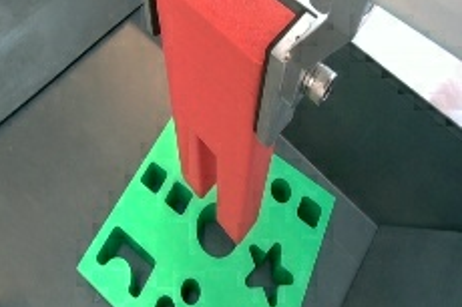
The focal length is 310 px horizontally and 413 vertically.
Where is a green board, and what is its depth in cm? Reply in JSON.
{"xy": [161, 259], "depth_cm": 36.2}
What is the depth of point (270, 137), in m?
0.130
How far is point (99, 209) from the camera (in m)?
0.437
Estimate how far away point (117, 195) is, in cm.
44.7
